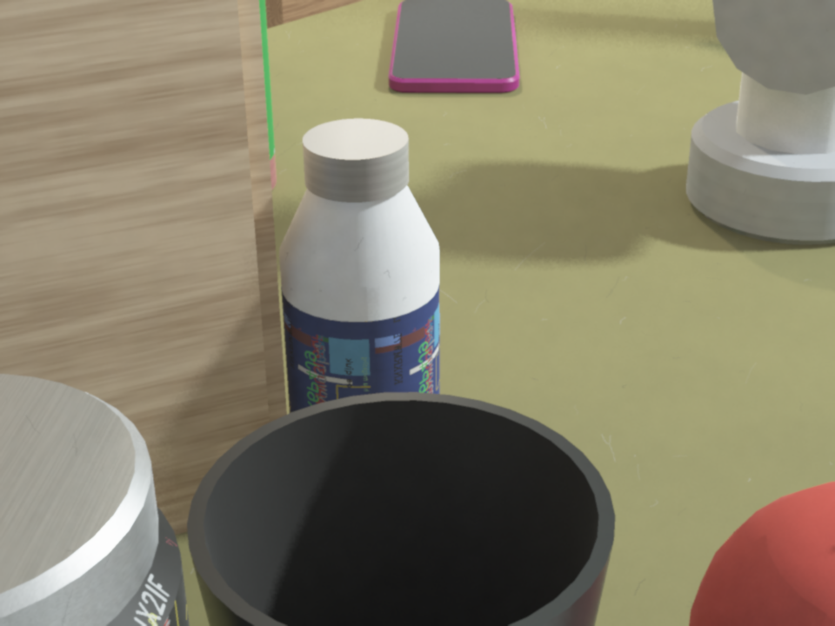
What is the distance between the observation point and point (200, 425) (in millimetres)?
401

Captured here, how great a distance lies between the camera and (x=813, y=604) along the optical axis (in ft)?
0.934

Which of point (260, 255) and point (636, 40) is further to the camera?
point (636, 40)

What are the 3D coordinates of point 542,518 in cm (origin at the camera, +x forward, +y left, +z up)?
(27.8, -2.5, -4.2)

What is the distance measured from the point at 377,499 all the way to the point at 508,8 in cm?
59.8

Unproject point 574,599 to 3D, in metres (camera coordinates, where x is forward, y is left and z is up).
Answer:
(0.231, -0.026, -0.048)

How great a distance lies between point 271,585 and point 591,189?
0.379m

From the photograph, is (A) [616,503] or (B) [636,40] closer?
(A) [616,503]

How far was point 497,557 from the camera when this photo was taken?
29.2 cm

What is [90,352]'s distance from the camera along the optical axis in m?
0.375

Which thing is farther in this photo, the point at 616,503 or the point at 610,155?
the point at 610,155

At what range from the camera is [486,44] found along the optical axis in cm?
78.3

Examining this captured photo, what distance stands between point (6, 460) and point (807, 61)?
424mm

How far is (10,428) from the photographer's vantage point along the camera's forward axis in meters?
0.206

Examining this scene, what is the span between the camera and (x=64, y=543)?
18.2 cm

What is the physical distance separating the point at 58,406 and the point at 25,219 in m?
0.151

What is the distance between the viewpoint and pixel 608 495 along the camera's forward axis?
0.839ft
